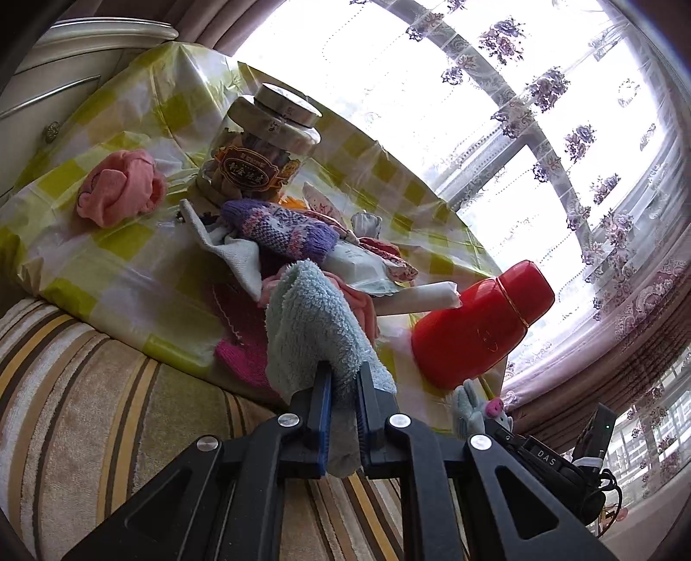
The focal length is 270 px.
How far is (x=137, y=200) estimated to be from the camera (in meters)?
0.191

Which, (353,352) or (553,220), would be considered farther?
(553,220)

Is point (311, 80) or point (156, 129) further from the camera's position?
point (311, 80)

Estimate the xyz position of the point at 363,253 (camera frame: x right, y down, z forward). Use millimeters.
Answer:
(27, -52, 318)

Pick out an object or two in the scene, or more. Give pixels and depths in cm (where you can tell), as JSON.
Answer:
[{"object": "purple knitted mitten", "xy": [285, 229], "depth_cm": 26.7}, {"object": "folded light-blue towel", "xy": [311, 328], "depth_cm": 11.0}, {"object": "metal lid", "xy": [289, 105], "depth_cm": 25.0}, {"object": "striped rug", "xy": [87, 432]}, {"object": "tabletop", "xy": [130, 242], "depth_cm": 19.9}, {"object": "rolled pink cloth", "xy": [121, 194]}]

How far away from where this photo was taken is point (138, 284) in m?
0.186

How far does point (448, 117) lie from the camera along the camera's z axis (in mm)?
556

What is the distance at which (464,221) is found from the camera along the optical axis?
787 mm

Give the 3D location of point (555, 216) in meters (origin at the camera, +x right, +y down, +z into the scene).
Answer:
(0.756, -0.283, 0.683)

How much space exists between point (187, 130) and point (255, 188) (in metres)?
0.184

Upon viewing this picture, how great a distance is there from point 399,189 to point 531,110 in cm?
50.4

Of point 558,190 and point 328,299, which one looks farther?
point 558,190

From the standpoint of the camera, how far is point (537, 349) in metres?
1.045

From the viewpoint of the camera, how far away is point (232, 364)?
0.617 ft

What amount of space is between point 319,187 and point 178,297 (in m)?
0.430

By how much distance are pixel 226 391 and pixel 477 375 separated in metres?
0.347

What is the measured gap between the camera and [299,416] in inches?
3.10

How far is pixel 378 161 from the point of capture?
616 millimetres
